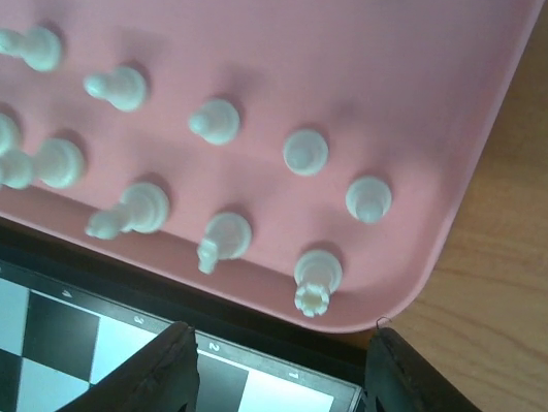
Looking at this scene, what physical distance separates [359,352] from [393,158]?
75 millimetres

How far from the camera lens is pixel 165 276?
0.503ft

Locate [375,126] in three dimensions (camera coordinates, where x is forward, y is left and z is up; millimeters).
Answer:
(139, -35, 27)

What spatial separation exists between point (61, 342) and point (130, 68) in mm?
114

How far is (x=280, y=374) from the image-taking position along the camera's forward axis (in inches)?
5.98

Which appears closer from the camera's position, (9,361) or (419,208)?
(419,208)

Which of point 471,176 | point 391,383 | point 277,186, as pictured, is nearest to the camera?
point 391,383

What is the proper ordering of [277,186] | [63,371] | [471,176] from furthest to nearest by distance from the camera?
[63,371], [277,186], [471,176]

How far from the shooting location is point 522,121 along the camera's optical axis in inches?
5.21

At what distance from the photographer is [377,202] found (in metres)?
0.131

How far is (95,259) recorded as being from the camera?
0.171 metres

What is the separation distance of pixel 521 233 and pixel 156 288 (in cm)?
13.8

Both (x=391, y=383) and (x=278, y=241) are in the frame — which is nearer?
(x=391, y=383)

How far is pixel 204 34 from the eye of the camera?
14.4cm

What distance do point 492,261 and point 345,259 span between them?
0.053 metres

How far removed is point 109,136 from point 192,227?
4.8 centimetres

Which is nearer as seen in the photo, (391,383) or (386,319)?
(391,383)

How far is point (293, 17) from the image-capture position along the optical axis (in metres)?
0.137

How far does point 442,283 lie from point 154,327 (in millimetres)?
111

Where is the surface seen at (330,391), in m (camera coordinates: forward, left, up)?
(0.149, -0.021, -0.069)

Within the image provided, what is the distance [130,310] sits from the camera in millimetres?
158

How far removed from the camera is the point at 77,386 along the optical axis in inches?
6.74

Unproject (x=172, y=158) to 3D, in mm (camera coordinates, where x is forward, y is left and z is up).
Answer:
(156, 39, 18)
